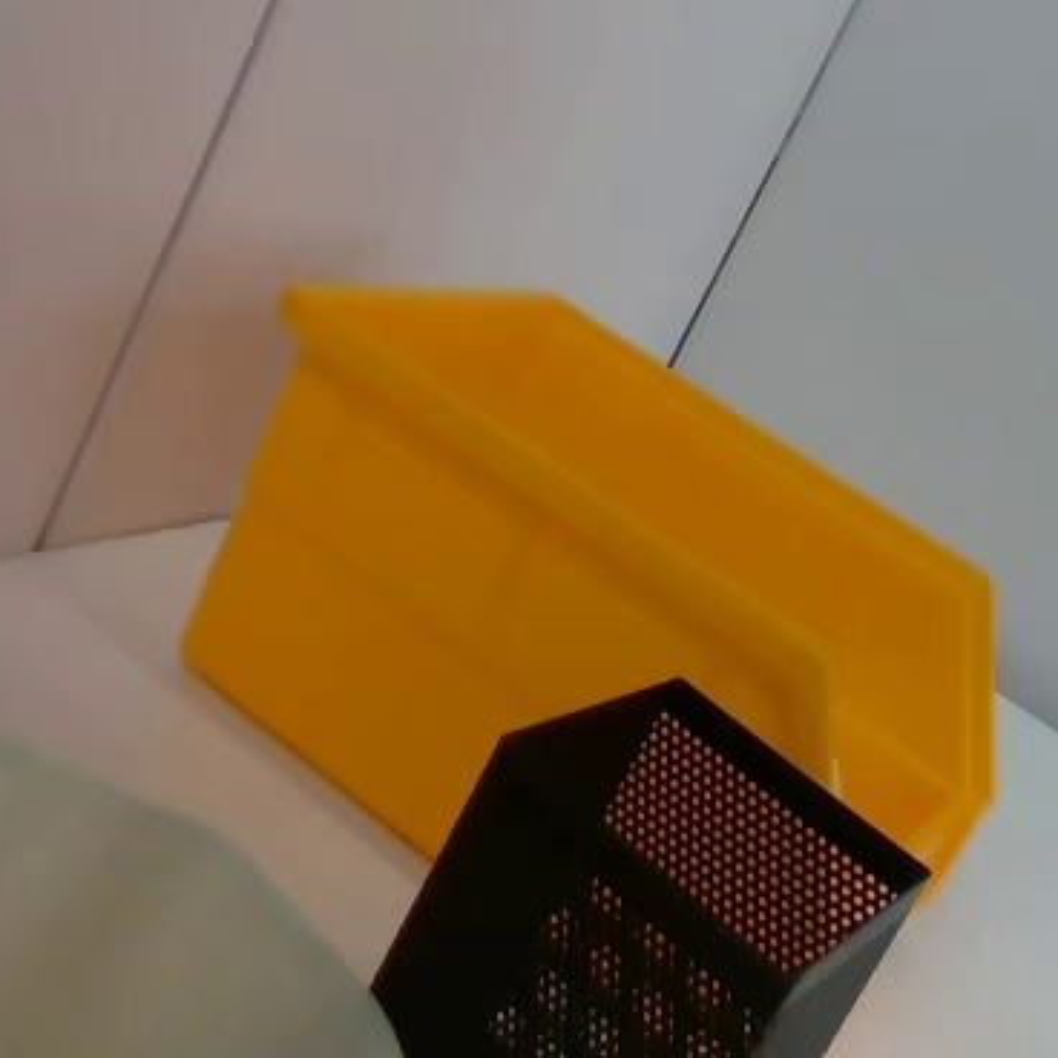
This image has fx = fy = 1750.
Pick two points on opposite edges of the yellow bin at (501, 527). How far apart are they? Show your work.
Real size ≈ 22.6 cm
Edges: (221, 560), (990, 599)
Size in pixels = √((990 − 221)² + (599 − 560)²) = 770 px
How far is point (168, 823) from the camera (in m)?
0.35
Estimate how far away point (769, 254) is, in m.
0.87
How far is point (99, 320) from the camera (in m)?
0.50
